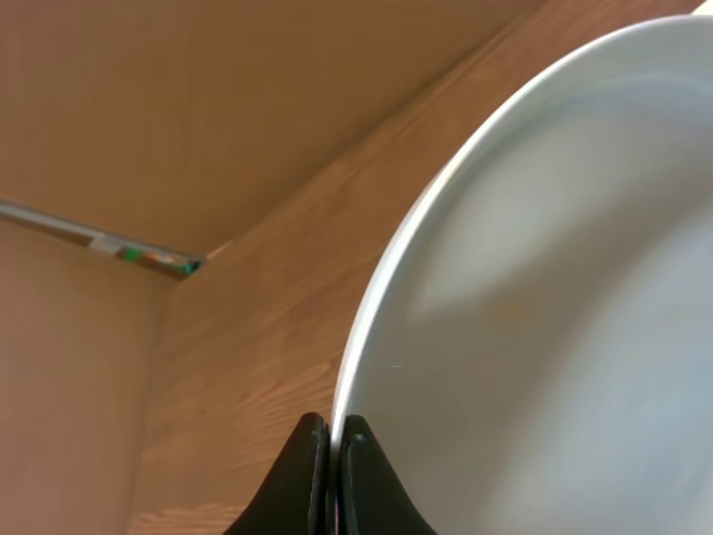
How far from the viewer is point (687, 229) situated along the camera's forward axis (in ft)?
0.452

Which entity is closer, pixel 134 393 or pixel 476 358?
pixel 476 358

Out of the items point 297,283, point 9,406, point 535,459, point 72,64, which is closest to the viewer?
point 535,459

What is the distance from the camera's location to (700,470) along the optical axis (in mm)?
162

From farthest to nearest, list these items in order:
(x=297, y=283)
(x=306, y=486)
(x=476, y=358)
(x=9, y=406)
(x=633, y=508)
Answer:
1. (x=9, y=406)
2. (x=297, y=283)
3. (x=633, y=508)
4. (x=476, y=358)
5. (x=306, y=486)

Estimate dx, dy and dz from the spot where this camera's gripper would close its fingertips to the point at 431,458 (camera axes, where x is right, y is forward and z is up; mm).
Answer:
(23, 20, -12)

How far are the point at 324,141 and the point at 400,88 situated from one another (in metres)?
0.114

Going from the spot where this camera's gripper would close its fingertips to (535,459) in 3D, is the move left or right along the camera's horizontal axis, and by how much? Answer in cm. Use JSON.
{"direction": "right", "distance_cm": 5.5}

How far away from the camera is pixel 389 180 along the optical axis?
500mm

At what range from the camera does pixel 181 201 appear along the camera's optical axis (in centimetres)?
67.3

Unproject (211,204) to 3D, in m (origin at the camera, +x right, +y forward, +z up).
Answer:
(-0.208, 0.682, 0.090)

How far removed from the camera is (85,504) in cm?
67.7

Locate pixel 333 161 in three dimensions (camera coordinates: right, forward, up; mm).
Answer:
(-29, 598, 132)

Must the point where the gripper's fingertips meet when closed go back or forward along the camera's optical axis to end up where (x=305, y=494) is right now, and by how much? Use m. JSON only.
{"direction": "back", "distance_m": 0.032}

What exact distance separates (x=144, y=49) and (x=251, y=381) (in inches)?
14.63

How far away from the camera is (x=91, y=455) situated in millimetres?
705

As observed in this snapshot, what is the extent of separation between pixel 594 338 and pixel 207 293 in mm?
692

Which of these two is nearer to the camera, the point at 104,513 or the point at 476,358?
the point at 476,358

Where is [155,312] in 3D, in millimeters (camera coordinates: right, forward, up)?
(-363, 852, -82)

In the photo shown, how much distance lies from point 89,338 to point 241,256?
0.301m

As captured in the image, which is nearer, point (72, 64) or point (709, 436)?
point (709, 436)

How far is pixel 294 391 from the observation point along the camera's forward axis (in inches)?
19.73

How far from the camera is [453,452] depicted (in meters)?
0.119

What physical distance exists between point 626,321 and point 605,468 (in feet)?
0.155

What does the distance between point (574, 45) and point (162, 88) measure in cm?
38.5

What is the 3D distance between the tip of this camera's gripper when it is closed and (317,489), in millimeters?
28

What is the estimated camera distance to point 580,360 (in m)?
0.134
